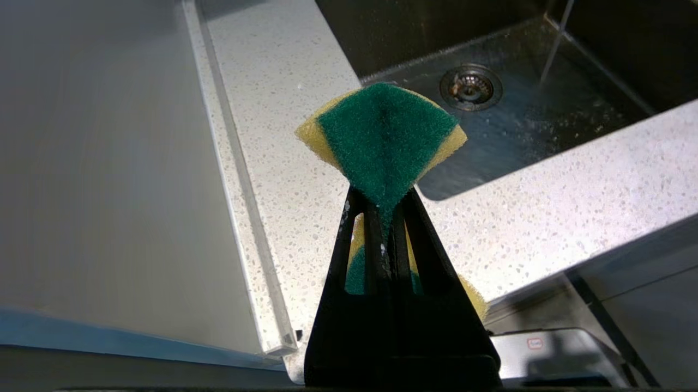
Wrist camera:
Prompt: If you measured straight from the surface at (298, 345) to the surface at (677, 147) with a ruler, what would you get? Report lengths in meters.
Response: roughly 0.403 metres

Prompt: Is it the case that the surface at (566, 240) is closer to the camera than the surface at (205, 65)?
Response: yes

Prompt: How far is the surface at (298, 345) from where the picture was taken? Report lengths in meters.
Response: roughly 0.293 metres

